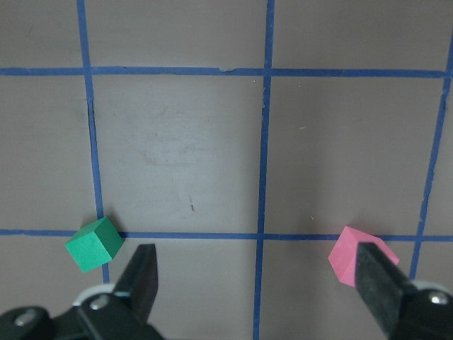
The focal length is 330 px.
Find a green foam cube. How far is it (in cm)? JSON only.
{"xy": [93, 243], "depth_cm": 44.7}
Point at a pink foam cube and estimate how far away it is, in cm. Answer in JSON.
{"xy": [345, 253], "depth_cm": 46.3}
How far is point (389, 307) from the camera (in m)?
0.113
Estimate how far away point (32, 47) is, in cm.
43.1
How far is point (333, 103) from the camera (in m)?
0.448
